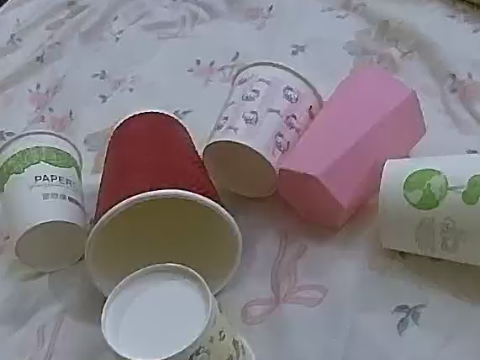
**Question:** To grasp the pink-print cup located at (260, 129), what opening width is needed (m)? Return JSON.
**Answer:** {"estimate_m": 0.051}

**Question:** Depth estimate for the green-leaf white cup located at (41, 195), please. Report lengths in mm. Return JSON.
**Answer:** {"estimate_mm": 317}

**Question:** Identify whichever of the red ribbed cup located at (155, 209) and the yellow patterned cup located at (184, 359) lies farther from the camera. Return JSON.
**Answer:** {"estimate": "red ribbed cup"}

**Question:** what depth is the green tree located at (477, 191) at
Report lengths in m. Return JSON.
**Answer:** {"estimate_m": 0.245}

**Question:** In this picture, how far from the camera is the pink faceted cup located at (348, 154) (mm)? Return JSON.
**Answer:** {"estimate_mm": 295}

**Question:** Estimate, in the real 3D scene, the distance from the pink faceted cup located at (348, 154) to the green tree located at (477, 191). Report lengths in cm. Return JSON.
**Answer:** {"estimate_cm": 8.0}

